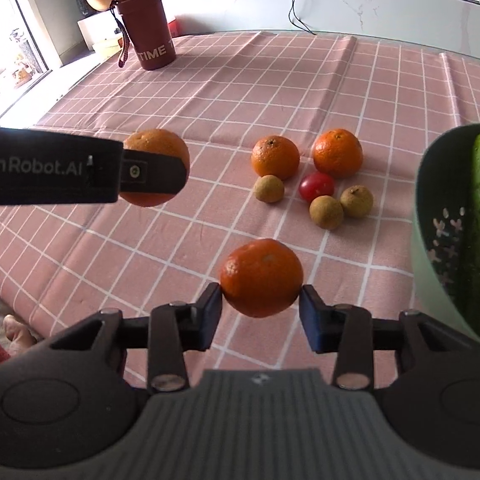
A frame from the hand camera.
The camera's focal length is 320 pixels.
Is `depth(the orange at [262, 274]) - depth(the red tomato at [316, 184])` negative or positive?
a. positive
b. negative
b. negative

If this photo were flipped upside down, would the red tomato at [316, 184] appear above the orange at [262, 274]?
a. no
b. yes
a. no

Which wording, farther from or closer to, turns 'the orange at [262, 274] is ___ the lens than the red tomato at [316, 184]' into an incorrect statement?
a. closer to
b. farther from
b. farther from

